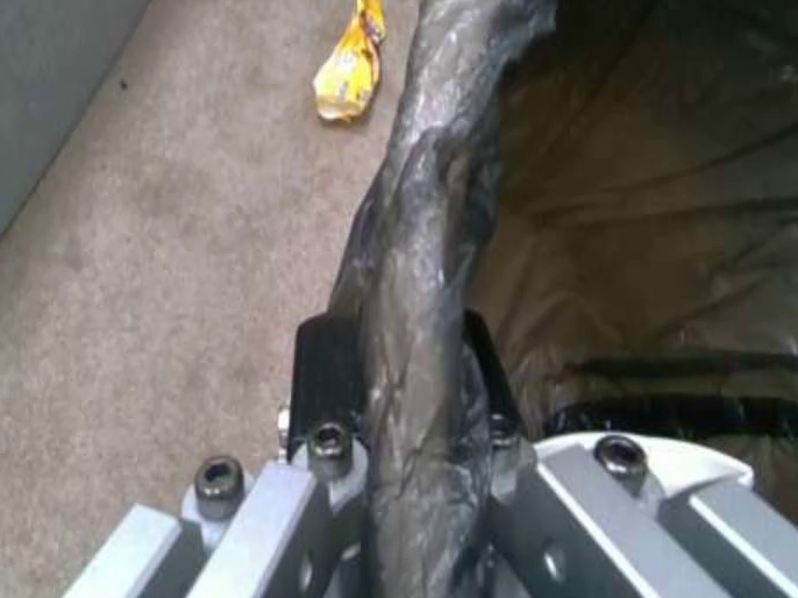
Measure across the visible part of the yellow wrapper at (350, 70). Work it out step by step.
True size ≈ 16.1 cm
Endpoints: (328, 119), (381, 5)
Size in pixels = sqrt((381 - 328)^2 + (119 - 5)^2) = 126 px
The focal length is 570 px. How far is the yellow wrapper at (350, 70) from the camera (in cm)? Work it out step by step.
Depth = focal length * true size / size in pixels = 570 * 16.1 / 126 = 72.8 cm
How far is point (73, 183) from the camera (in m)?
0.637
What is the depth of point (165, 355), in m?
0.532
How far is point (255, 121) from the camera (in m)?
0.691
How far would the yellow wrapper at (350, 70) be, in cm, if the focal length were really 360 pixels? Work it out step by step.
Depth = focal length * true size / size in pixels = 360 * 16.1 / 126 = 46.0 cm
